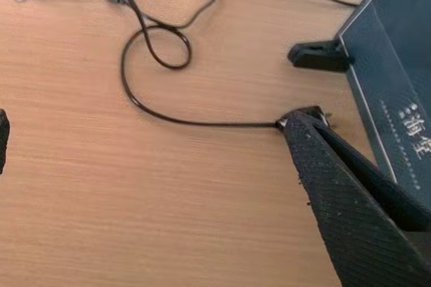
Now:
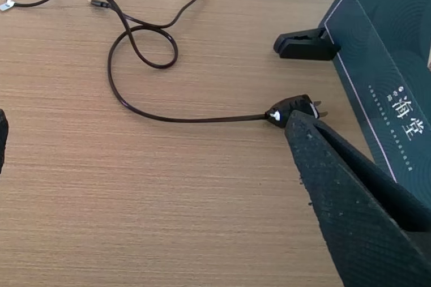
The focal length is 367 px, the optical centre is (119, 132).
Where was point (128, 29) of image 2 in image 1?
[144, 27]
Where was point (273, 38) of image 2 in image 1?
[288, 46]
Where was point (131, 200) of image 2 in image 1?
[137, 199]
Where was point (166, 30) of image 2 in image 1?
[181, 31]
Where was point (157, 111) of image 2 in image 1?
[167, 112]
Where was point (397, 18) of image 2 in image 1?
[416, 36]
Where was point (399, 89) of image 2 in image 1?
[412, 107]
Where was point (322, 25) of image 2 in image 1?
[338, 37]
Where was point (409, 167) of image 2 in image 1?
[417, 185]
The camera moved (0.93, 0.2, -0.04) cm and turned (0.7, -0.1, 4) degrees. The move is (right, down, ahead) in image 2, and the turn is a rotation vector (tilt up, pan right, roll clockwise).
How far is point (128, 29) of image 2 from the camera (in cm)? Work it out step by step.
Match in image 1: (144, 27)
Lens distortion: small
Corrected for the turn = (144, 27) rotated by (-0.7, 0.1, -4) degrees = (137, 30)
Shift in x = 137 - 128 = 9 px, too small to triangulate
Estimated depth ≈ 39.3 cm
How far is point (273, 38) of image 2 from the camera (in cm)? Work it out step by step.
Match in image 1: (288, 46)
Lens distortion: small
Corrected for the turn = (288, 46) rotated by (-0.7, 0.1, -4) degrees = (282, 39)
Shift in x = 282 - 273 = 9 px, too small to triangulate
Estimated depth ≈ 41.4 cm
